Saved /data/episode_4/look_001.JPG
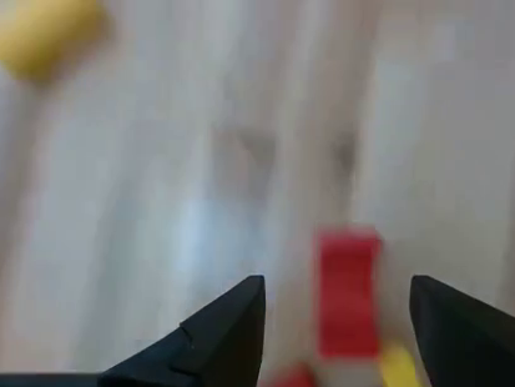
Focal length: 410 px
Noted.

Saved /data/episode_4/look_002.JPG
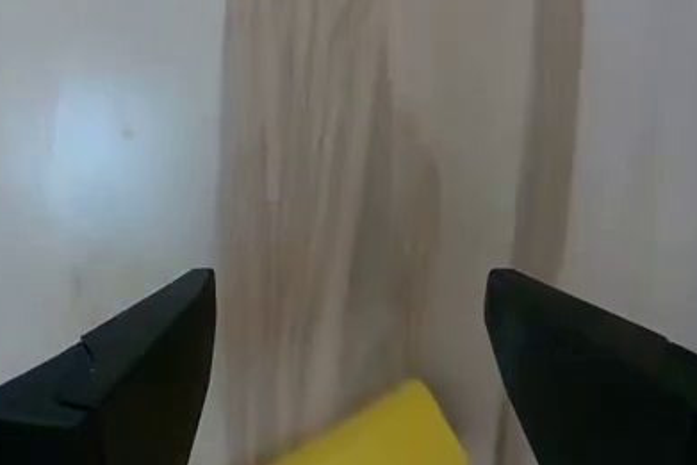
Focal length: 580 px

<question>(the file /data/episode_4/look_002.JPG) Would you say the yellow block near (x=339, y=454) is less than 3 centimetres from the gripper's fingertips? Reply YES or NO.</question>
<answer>NO</answer>
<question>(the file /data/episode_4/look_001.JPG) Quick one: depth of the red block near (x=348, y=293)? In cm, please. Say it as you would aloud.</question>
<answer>Twenty centimetres</answer>
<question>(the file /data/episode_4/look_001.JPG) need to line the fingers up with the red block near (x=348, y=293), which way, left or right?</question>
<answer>Right</answer>
